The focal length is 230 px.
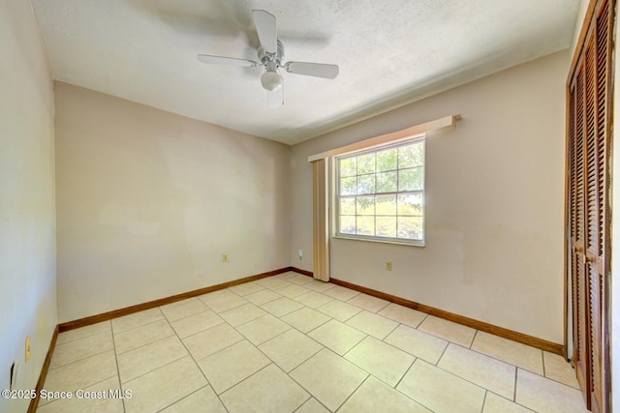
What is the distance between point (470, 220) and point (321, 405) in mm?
2036

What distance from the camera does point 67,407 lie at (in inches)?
53.4

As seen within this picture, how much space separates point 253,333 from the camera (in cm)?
214

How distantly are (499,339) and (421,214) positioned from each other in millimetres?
1308

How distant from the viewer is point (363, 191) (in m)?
3.24

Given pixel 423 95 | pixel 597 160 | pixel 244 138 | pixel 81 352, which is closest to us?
pixel 597 160

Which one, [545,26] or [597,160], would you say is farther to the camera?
[545,26]

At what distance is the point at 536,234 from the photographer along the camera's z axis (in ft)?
6.21

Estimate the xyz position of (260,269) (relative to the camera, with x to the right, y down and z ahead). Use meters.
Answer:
(-0.85, 1.07, 3.83)

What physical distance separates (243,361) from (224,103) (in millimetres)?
2637

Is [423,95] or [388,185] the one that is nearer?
[423,95]

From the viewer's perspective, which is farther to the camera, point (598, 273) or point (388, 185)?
point (388, 185)

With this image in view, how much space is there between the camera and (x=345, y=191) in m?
3.50

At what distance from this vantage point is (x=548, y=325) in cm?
184

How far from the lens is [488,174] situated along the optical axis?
211cm

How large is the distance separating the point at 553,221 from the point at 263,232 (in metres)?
3.49

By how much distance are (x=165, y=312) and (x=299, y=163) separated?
2.94m

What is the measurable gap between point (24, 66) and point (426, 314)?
12.4ft

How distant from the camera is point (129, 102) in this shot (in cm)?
259

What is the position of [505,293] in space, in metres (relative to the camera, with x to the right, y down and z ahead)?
(1.76, 0.78, 2.03)

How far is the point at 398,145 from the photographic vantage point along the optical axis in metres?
2.83

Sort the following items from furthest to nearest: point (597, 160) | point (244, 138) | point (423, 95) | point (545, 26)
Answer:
point (244, 138)
point (423, 95)
point (545, 26)
point (597, 160)

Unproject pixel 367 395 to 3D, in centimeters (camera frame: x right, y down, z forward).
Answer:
(37, 120, 143)
